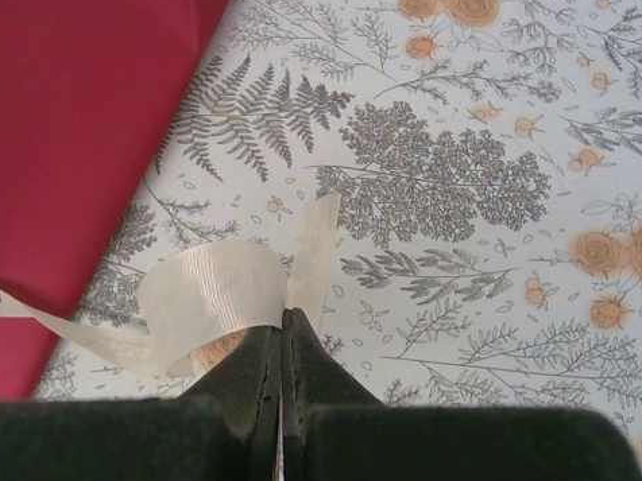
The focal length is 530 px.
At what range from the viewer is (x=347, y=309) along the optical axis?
1.090ft

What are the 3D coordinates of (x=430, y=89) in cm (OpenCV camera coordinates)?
(7.7, -10.7, 38.1)

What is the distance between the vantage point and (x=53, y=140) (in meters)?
0.316

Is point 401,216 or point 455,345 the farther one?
point 401,216

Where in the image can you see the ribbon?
(217, 290)

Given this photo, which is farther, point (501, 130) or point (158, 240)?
point (501, 130)

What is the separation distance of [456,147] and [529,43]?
0.103 metres

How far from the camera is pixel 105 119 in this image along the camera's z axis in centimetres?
32.6

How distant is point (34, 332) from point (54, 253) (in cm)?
4.7

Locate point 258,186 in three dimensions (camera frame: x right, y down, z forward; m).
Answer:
(-0.042, -0.036, 0.354)

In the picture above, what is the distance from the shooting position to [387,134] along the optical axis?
370mm

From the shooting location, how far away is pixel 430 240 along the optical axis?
0.348 m

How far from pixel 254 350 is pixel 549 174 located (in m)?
0.315

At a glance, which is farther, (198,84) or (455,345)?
(198,84)

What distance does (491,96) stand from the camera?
1.252 ft

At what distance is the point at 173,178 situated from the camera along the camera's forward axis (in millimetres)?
353

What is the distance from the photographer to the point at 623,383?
326mm

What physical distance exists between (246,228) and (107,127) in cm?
10.8
